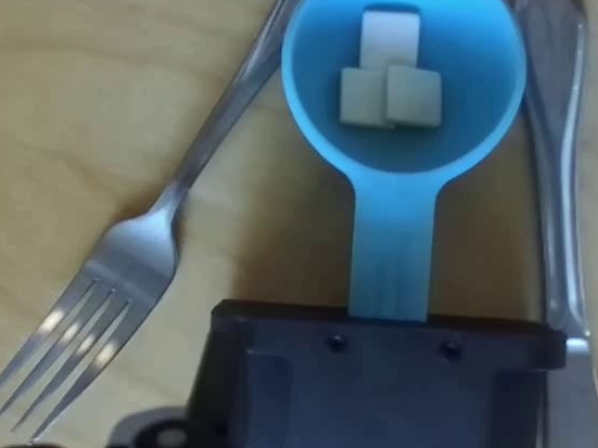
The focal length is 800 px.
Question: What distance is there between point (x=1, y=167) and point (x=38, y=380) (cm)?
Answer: Looks like 7.0 centimeters.

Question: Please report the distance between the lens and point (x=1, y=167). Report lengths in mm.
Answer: Somewhere near 262 millimeters.

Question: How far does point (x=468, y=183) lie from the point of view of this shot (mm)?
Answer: It's about 260 millimeters away.

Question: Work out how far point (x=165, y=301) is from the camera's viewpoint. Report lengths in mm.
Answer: Depth: 255 millimeters.

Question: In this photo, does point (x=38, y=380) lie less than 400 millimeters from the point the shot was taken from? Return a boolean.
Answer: true

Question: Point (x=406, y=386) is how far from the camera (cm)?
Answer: Roughly 20.3 centimeters.

